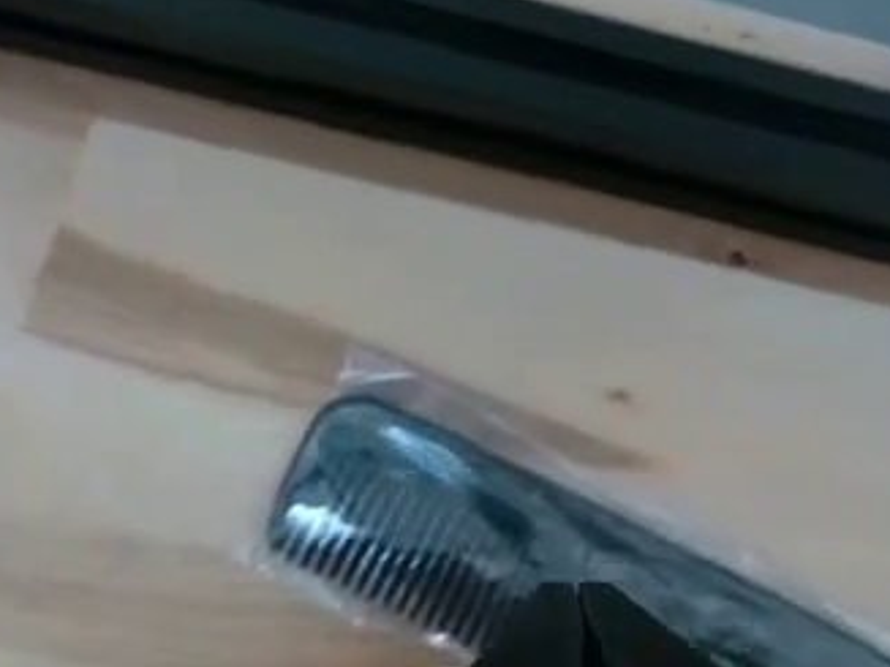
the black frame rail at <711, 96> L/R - right
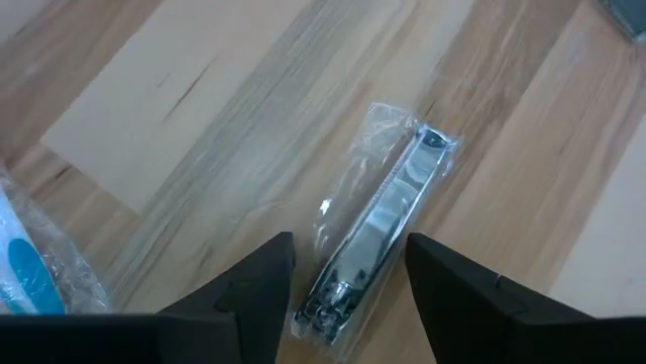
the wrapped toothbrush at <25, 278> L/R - left
